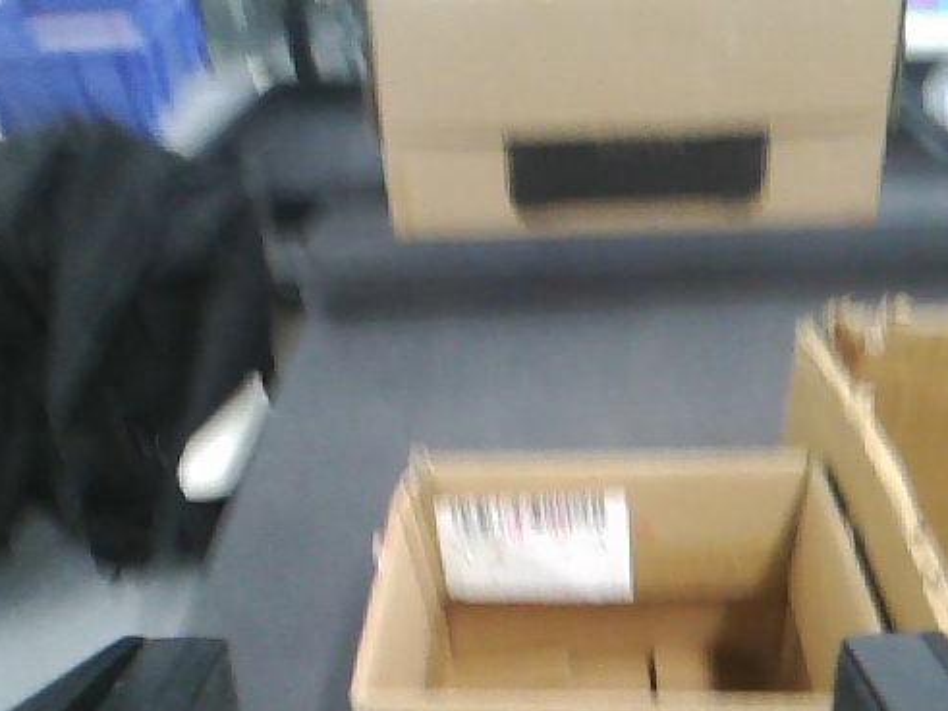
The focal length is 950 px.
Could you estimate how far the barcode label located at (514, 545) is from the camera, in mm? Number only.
489

